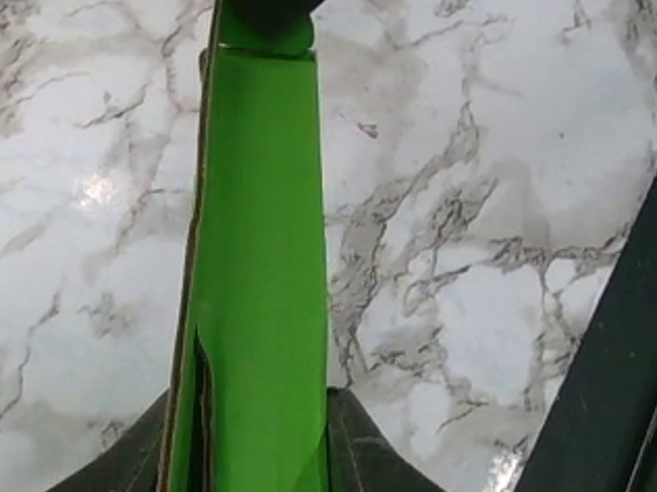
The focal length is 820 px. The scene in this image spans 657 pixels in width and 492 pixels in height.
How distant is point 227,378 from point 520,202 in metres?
0.223

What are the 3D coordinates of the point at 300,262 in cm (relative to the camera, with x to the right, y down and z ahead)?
(-0.5, 0.3, 14.2)

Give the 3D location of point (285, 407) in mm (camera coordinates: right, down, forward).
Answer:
(-6, 24, 121)

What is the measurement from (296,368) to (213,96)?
64 mm

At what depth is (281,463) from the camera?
11.4 cm

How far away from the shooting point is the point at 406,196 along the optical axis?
0.314 meters

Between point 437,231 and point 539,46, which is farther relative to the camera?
point 539,46

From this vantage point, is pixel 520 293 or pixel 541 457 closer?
pixel 541 457

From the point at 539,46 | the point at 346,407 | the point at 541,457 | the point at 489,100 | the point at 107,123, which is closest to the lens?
the point at 346,407

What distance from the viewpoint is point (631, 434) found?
0.279 metres

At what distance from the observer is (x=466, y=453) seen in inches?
10.25

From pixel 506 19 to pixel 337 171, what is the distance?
12.7cm

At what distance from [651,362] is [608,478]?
5.2 centimetres

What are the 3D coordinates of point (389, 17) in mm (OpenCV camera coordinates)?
(27, -100, 368)

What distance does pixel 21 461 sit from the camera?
23.3 centimetres

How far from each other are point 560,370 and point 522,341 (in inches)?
0.63

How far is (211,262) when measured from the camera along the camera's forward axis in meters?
0.137

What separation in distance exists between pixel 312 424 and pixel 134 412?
14.3cm

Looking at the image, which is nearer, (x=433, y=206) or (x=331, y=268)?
(x=331, y=268)

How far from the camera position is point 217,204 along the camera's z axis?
0.480ft

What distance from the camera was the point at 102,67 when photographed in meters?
0.323

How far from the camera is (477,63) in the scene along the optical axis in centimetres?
36.2

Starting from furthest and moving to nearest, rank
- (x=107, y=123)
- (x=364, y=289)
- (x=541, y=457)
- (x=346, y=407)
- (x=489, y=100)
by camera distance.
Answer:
(x=489, y=100)
(x=107, y=123)
(x=364, y=289)
(x=541, y=457)
(x=346, y=407)
